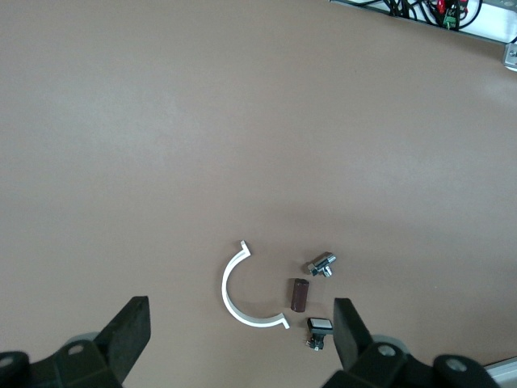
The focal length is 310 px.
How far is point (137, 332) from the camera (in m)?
0.138
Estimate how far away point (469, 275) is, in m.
0.681
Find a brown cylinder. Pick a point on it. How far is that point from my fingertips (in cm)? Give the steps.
Where the fingertips would meet: pixel (241, 315), depth ≈ 16.4 cm
Brown cylinder: pixel (300, 290), depth ≈ 62.5 cm
Ahead = object depth − fingertip depth = 62.5 − 16.4 = 46.1 cm
Right of the fingertips ≈ 9.0 cm
Down from the fingertips ≈ 12.4 cm
Straight-line distance = √(ahead² + right² + down²) = √(46.1² + 9.0² + 12.4²) = 48.6 cm
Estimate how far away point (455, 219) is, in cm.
66.5
